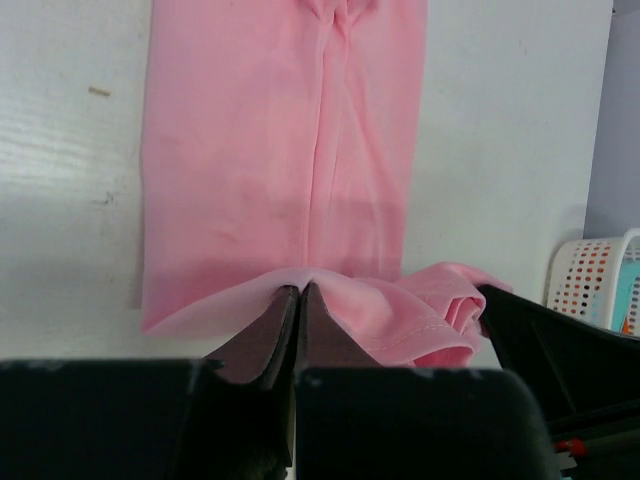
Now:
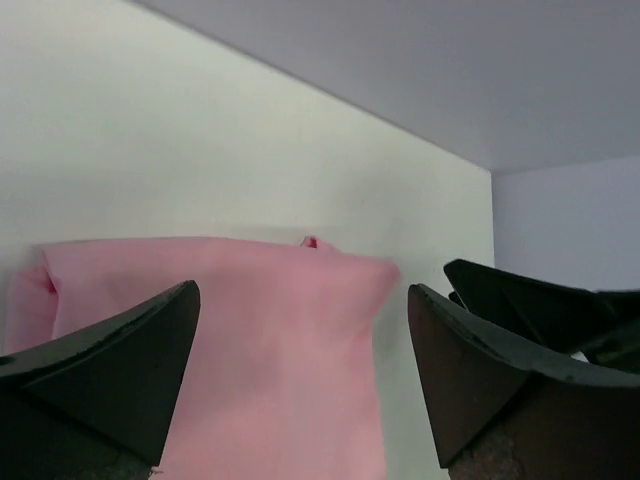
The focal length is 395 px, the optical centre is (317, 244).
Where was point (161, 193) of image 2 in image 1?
out of view
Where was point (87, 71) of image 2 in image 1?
out of view
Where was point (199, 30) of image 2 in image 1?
out of view
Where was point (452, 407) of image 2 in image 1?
on the gripper
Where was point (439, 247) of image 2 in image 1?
[532, 23]
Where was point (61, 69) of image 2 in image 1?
out of view
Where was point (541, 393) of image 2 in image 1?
on the gripper
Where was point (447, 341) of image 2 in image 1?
on the gripper
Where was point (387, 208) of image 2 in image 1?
out of view
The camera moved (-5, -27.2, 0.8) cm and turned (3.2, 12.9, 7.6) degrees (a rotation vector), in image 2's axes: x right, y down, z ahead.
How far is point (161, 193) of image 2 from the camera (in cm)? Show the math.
Match in image 1: out of view, so can't triangulate
Depth by eye ≈ 22.3 cm
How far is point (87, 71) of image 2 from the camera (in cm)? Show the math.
Match in image 1: out of view, so can't triangulate
Depth by eye ≈ 19.4 cm
